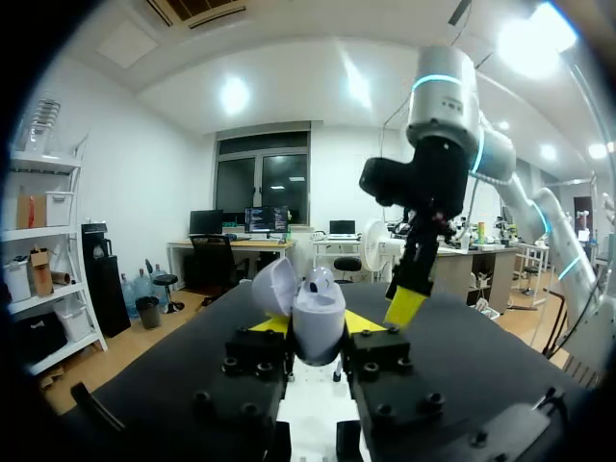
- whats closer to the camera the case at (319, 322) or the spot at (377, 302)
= case at (319, 322)
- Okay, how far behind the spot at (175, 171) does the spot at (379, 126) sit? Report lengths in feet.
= 1.7
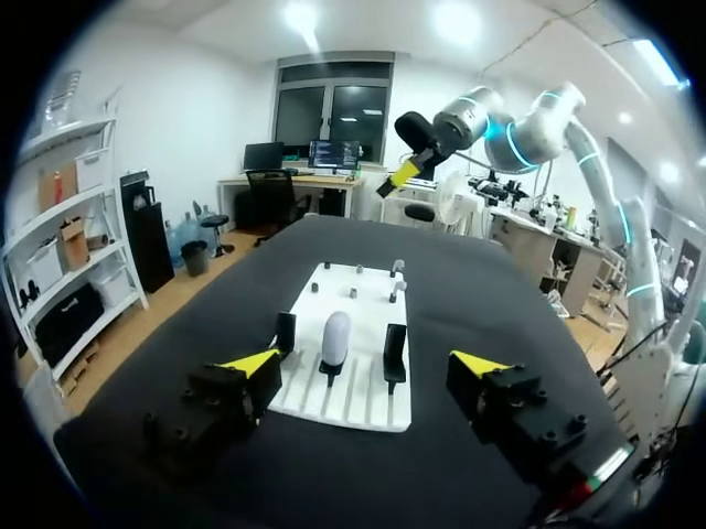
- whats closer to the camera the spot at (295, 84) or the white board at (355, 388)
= white board at (355, 388)
